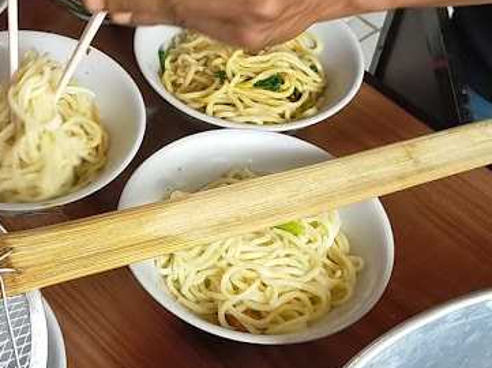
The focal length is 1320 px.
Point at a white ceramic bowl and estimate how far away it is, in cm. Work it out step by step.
Location: (258, 157)
Edge pixels: (149, 160), (383, 288)
Apparent span = √((383 - 149)² + (288 - 160)²) = 267 px
Actual span ≈ 18.0 cm
Distance from the camera = focal length · actual span / apparent span = 1320 · 18.0 / 267 = 89.0 cm
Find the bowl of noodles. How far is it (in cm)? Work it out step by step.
Location: (263, 259)
Edge pixels: (130, 180), (372, 305)
Apparent span = √((372 - 130)² + (305 - 180)²) = 272 px
Actual span ≈ 17.8 cm
Distance from the camera = focal length · actual span / apparent span = 1320 · 17.8 / 272 = 86.4 cm
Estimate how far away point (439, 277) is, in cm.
86.0
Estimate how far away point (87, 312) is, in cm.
83.2
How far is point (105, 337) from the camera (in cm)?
81.9
